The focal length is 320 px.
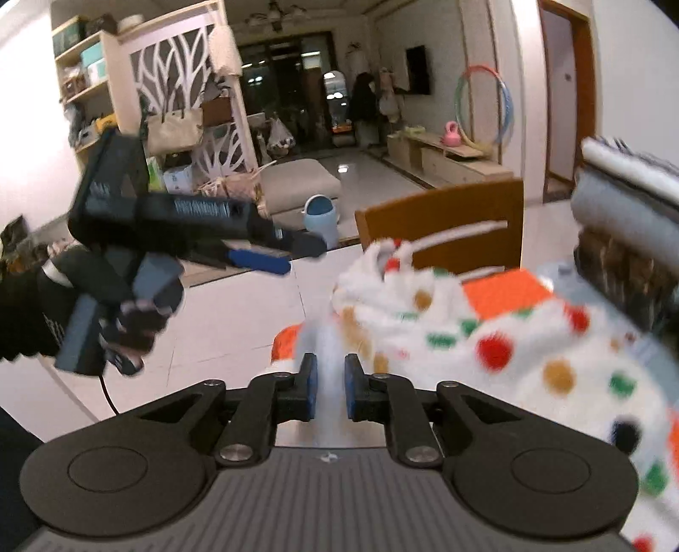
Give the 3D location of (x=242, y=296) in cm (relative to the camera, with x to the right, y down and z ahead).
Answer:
(-55.6, 6.8, 192.9)

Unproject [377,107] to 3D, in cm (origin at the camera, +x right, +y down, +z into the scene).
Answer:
(68.2, -261.7, 409.7)

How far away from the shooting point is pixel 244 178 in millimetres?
2024

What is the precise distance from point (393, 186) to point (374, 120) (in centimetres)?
176.4

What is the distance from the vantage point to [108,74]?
4.115 ft

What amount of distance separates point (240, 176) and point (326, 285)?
95.5 centimetres

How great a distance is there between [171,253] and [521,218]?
0.75m

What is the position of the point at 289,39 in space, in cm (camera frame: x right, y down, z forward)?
(-65.8, -385.9, 381.6)

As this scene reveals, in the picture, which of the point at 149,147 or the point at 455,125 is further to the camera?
the point at 455,125

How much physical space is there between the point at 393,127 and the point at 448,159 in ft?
5.56

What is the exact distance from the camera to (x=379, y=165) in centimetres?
410.5

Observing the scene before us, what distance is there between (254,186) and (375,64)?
3.70m

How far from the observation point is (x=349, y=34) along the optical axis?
396.2cm

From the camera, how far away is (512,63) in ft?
6.18

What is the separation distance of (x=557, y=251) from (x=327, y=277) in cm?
170.3

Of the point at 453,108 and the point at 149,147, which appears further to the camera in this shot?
the point at 453,108

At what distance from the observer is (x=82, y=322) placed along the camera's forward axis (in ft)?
0.52

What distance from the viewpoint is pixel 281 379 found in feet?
0.30

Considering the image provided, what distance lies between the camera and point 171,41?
4.942 ft

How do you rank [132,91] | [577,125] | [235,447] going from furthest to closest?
[577,125] > [132,91] > [235,447]

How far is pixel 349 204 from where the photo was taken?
3.05 metres

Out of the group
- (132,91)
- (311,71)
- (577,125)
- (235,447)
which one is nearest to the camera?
(235,447)

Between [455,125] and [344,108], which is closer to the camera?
[455,125]
